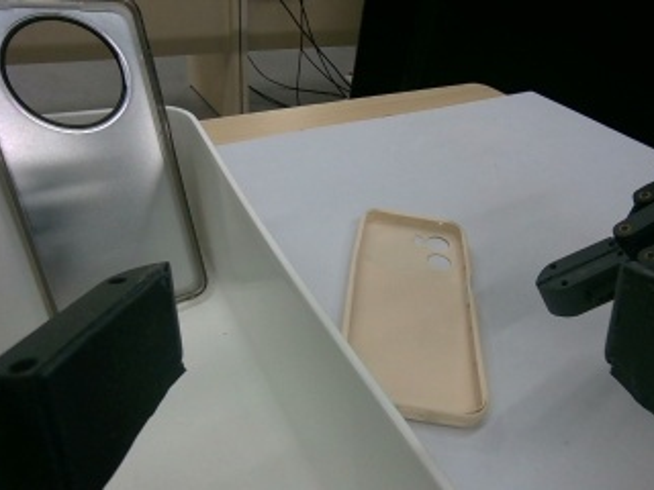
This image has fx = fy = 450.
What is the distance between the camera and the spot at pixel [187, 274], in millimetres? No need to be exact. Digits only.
269
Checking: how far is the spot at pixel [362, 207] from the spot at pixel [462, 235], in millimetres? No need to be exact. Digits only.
84
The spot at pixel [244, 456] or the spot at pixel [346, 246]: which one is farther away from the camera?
spot at pixel [346, 246]
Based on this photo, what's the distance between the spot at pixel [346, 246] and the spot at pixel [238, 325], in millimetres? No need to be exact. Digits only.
108
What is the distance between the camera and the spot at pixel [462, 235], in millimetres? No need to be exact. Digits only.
340
